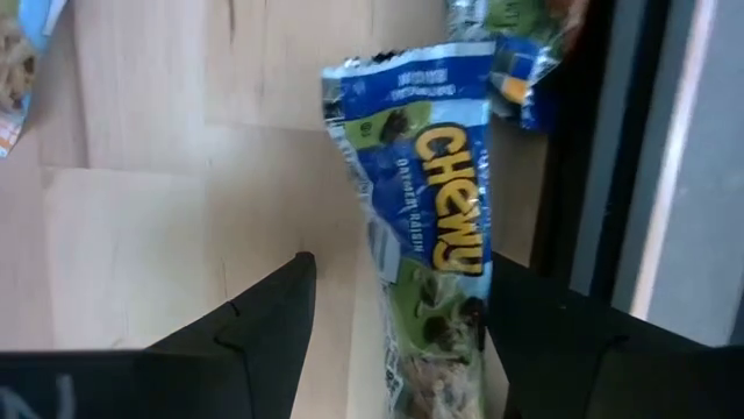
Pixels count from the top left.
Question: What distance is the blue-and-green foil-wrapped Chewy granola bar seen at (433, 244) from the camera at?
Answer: 8.5 cm

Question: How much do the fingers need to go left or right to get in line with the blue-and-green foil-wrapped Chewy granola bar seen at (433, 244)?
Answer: Right 0.4 cm

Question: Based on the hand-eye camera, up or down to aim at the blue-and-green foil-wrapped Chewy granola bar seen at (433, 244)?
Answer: Up

